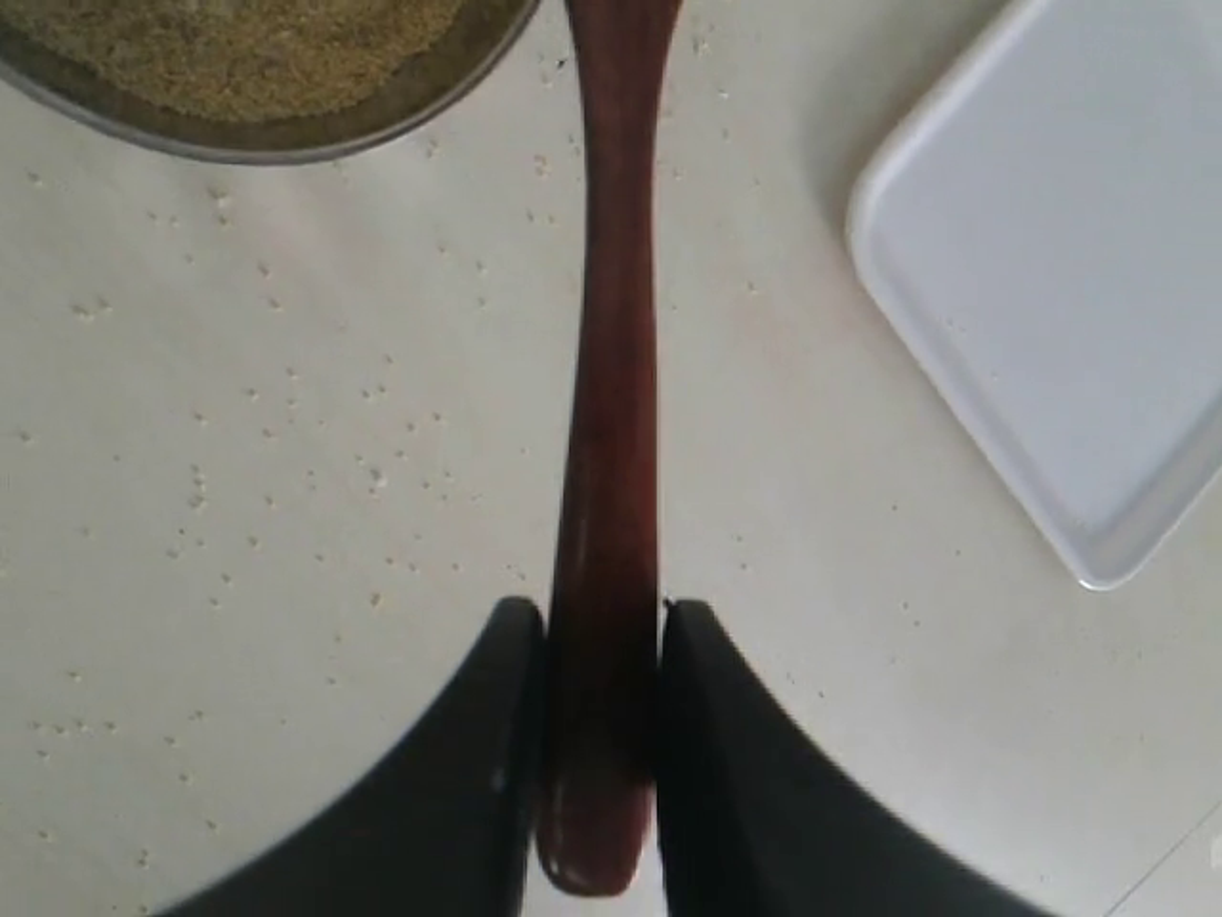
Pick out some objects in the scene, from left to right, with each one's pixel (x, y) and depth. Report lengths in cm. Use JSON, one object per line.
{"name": "brown granular material", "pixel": [212, 60], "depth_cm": 20.6}
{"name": "metal bowl", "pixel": [428, 83], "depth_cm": 21.1}
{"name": "white plastic tray", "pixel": [1041, 234], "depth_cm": 37.4}

